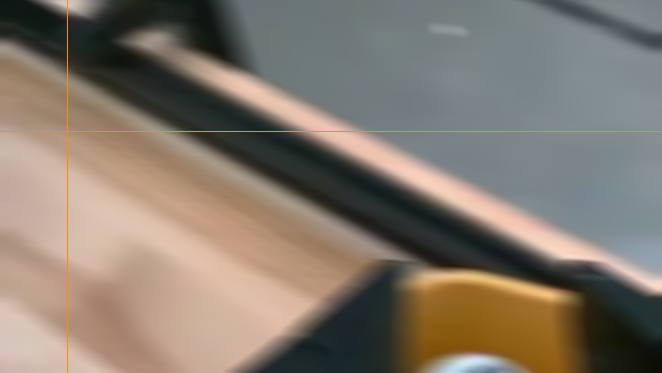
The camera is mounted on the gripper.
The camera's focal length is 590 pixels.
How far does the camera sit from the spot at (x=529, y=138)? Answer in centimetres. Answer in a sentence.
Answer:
It's 131.3 centimeters away.
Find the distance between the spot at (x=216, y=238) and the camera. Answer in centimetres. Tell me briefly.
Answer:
Roughly 25.8 centimeters from the viewpoint.
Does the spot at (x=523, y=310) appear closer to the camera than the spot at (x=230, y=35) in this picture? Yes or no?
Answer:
yes
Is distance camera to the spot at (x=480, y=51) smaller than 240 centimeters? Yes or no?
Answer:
yes
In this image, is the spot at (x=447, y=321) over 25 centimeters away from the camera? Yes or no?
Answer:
no
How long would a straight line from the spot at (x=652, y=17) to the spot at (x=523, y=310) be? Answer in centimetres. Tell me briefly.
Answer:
Roughly 169.7 centimeters in a straight line.
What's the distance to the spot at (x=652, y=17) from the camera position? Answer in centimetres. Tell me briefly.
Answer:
152.3 centimeters, roughly.
